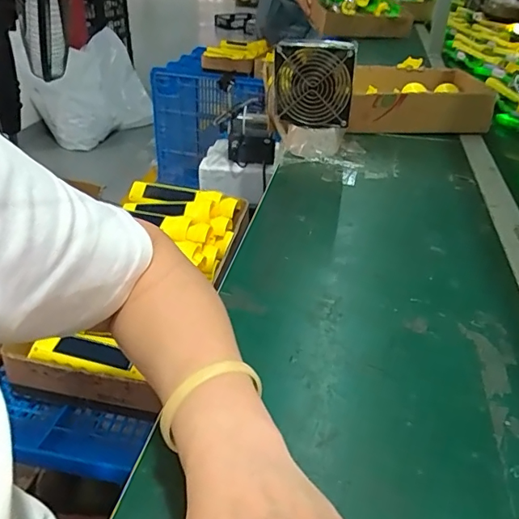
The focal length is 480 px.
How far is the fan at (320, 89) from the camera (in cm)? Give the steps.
Endpoints: (315, 39), (315, 129)
Actual size: about 13.8 cm
Apparent size = 129 - 39 = 90 px
Depth = focal length * actual size / apparent size = 480 * 13.8 / 90 = 73.6 cm
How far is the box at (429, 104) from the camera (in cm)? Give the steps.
Endpoints: (352, 99), (495, 101)
Actual size: about 28.3 cm
Apparent size = sqrt((495 - 352)^2 + (101 - 99)^2) = 143 px
Depth = focal length * actual size / apparent size = 480 * 28.3 / 143 = 95.0 cm
